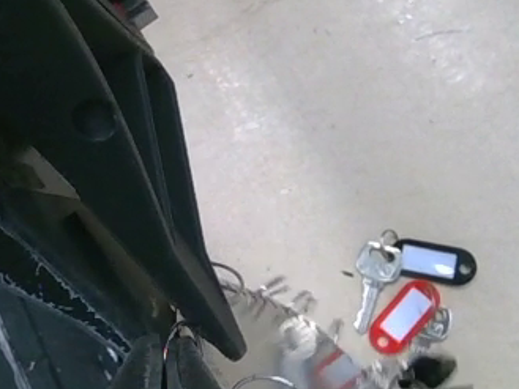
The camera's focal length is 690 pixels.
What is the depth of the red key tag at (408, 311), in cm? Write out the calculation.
True size: about 4.9 cm
Edges: (376, 349), (432, 285)
Apparent size = sqrt((432 - 376)^2 + (349 - 285)^2) = 85 px
Distance = focal length * true size / apparent size = 690 * 4.9 / 85 = 39.8 cm
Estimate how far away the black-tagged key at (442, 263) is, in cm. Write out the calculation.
True size: about 4.2 cm
Edges: (400, 256), (475, 270)
Apparent size = sqrt((475 - 400)^2 + (270 - 256)^2) = 76 px
Distance = focal length * true size / apparent size = 690 * 4.2 / 76 = 38.1 cm
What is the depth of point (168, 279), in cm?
15.4
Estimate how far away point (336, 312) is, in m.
0.40
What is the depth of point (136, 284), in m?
0.17
